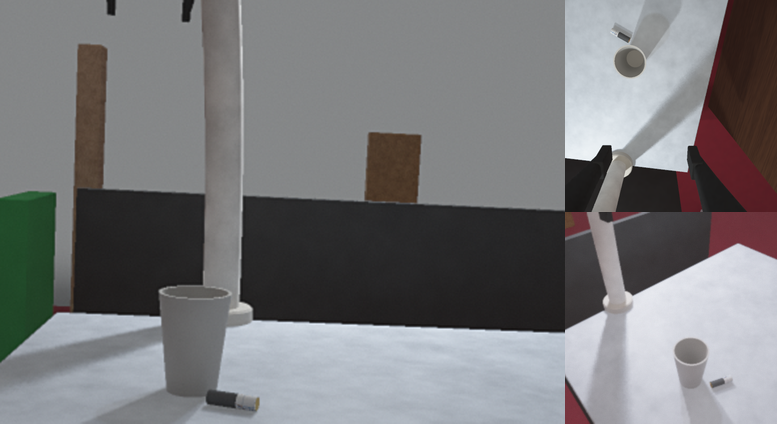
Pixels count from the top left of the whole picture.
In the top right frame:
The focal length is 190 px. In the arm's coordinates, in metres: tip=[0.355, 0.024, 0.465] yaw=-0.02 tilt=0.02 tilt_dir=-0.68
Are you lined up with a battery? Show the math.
Battery: at (620, 35)
Where the gripper would land: (655, 78)
Error right in the image ≈ -0.089 m
Error up in the image ≈ 0.111 m
Image right, in the arm's axes = (cos(yaw), sin(yaw)) = (cos(-0.02), sin(-0.02)) = (1.000, -0.020)
Image up, in the arm's axes = (-sin(yaw), cos(yaw)) = (0.020, 1.000)
Move = error right * image right + error up * image up = -0.089 * (1.000, -0.020) + 0.111 * (0.020, 1.000) = (-0.087, 0.113) m
Target = tip + move = (0.355, 0.024) + (-0.087, 0.113) = (0.268, 0.137) m
Distance to move = sqrt((-0.087)^2 + 0.113^2) = 0.143 m
Lined up (within 0.02 m)? 0.143 >= 0.02, so no
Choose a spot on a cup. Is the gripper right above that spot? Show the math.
Cup: at (629, 62)
Where the gripper would land: (655, 78)
Error right in the image ≈ -0.070 m
Error up in the image ≈ 0.045 m
Image right, in the arm's axes = (cos(yaw), sin(yaw)) = (cos(-0.02), sin(-0.02)) = (1.000, -0.020)
Image up, in the arm's axes = (-sin(yaw), cos(yaw)) = (0.020, 1.000)
Move = error right * image right + error up * image up = -0.070 * (1.000, -0.020) + 0.045 * (0.020, 1.000) = (-0.069, 0.046) m
Target = tip + move = (0.355, 0.024) + (-0.069, 0.046) = (0.286, 0.070) m
Distance to move = sqrt((-0.069)^2 + 0.046^2) = 0.083 m
Lined up (within 0.02 m)? 0.083 >= 0.02, so no
